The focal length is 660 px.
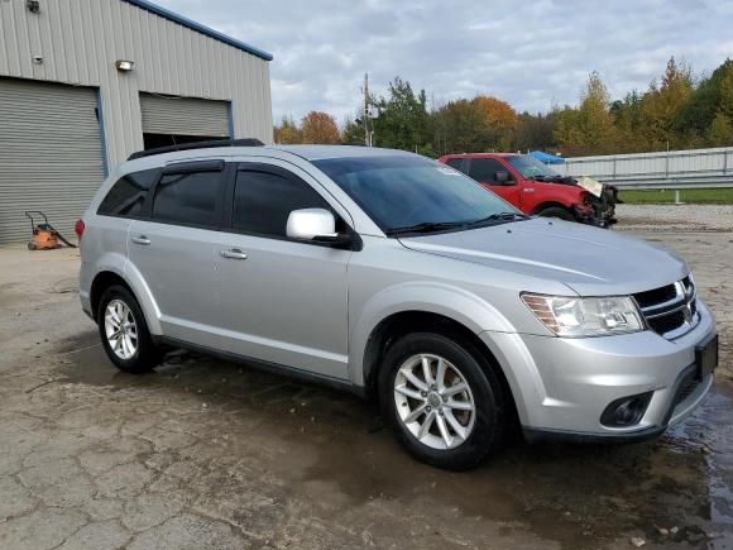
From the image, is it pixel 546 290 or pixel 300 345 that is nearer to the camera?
pixel 546 290

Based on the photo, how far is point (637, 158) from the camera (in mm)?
36209

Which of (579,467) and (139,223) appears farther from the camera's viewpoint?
(139,223)

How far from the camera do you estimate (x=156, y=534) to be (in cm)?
305

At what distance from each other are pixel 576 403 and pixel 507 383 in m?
0.36

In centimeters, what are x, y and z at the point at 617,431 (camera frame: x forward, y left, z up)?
(307, -117, -73)

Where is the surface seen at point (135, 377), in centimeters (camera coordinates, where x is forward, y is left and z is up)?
(546, 189, -84)

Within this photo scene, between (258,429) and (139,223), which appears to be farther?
(139,223)

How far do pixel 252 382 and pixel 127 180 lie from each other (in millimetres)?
1979

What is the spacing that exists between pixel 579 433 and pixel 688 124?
5805 centimetres

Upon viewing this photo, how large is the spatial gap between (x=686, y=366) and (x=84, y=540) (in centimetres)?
294

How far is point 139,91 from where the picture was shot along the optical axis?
1758 centimetres

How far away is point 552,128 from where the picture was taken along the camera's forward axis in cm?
6704

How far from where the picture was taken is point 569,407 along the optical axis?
3.08 meters

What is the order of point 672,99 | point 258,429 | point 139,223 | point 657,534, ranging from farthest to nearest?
point 672,99 > point 139,223 > point 258,429 > point 657,534

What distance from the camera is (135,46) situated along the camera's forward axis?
17.2 meters

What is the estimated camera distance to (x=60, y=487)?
139 inches

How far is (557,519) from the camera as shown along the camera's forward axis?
3.08 metres

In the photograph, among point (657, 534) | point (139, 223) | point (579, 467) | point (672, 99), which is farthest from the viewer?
point (672, 99)

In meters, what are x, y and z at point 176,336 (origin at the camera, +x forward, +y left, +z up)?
(4.93, 1.41, -0.46)

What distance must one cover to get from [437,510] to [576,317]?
3.71 ft

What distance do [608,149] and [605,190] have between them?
3563cm

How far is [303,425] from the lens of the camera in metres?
4.31
